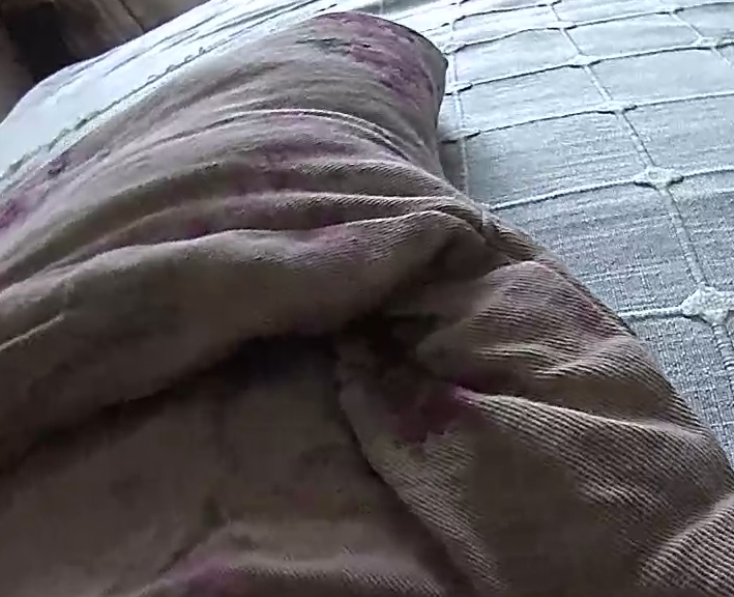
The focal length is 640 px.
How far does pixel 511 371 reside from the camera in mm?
128

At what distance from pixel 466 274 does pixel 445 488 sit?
5.3 cm

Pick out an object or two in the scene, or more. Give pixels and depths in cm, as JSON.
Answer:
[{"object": "coat", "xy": [262, 385], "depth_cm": 16.5}, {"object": "bunched sleeve ridge", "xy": [470, 343], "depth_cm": 13.7}]

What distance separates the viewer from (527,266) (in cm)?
14.5

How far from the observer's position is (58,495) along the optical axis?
0.558ft

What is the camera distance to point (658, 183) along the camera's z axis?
23.2cm

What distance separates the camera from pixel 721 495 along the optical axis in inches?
3.93

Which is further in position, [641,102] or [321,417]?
[641,102]

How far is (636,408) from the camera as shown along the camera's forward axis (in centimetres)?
11.5

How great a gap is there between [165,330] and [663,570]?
0.13 meters

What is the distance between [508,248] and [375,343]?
0.04 meters

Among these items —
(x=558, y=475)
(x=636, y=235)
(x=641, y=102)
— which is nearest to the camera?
(x=558, y=475)

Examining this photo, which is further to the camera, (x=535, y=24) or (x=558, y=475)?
(x=535, y=24)

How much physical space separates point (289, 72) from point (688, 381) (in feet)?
0.56

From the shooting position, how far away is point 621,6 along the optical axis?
40.6cm

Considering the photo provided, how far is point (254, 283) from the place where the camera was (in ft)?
0.51

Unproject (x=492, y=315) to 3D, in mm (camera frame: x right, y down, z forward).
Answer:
(27, 3, 138)

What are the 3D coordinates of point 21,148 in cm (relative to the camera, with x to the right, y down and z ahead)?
(-52.9, -27.0, 88.8)
